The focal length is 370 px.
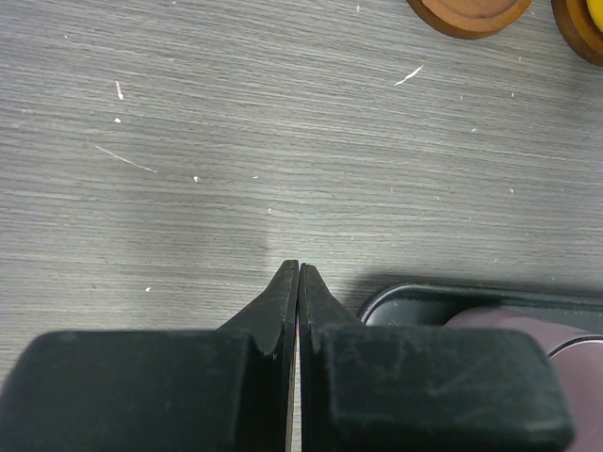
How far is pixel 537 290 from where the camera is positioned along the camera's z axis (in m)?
0.277

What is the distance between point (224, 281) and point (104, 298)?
71 millimetres

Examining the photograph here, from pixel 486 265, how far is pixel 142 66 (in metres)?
0.265

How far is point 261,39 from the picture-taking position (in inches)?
9.10

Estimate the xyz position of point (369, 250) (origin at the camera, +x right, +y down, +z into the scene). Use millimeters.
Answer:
(46, 15, 249)

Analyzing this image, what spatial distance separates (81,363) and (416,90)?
26.4 cm

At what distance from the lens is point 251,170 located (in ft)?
0.761

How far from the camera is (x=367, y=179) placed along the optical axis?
248 millimetres

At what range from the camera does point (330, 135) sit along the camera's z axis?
0.241m

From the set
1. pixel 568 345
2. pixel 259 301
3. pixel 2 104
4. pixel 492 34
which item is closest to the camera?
pixel 259 301

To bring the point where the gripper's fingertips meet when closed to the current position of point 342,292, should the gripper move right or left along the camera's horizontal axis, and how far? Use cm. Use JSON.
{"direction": "right", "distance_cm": 2.9}

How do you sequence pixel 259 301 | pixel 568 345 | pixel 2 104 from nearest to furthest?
pixel 259 301, pixel 568 345, pixel 2 104

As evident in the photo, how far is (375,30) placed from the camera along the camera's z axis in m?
0.246

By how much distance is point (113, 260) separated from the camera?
0.712 ft

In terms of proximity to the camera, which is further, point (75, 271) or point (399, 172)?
point (399, 172)

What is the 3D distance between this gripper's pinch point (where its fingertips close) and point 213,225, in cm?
9.6

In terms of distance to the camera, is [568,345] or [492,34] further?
[492,34]

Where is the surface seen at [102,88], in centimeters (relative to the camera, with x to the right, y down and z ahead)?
(-11.7, -8.1, 21.3)

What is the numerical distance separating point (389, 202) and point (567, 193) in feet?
0.485

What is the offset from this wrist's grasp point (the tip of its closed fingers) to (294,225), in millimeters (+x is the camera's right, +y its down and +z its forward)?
(-3, -18, 89)

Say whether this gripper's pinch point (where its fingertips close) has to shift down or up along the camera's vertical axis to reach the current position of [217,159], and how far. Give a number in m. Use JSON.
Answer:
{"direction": "up", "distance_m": 0.059}

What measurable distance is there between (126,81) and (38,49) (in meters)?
0.049

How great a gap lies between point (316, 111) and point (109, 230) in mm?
147

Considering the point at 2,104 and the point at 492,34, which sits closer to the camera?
the point at 2,104

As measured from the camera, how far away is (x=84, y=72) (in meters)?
0.211

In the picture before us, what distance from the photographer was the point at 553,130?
0.276 metres

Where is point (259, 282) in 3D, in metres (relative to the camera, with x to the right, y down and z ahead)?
(-0.027, 0.034, 0.235)
